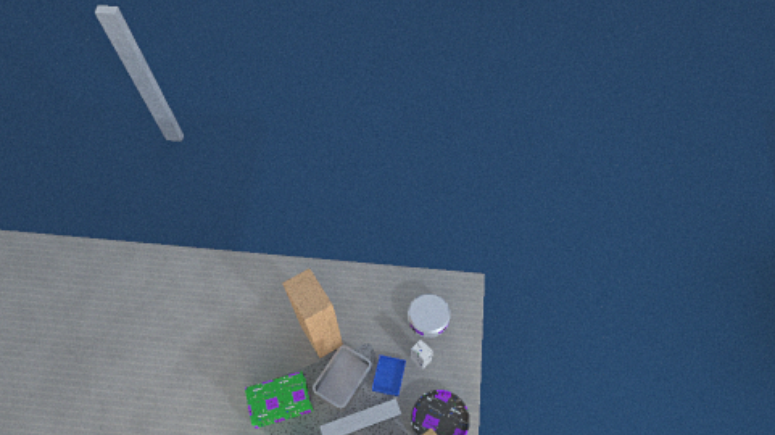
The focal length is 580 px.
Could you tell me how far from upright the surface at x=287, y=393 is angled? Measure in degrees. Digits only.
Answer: 90
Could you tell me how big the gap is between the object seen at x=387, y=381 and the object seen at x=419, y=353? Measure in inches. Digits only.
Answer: 0.5
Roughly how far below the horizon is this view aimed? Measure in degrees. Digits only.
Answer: 59
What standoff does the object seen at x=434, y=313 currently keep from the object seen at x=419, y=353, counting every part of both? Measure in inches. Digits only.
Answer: 1.0
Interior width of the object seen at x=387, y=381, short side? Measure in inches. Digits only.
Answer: 1.9
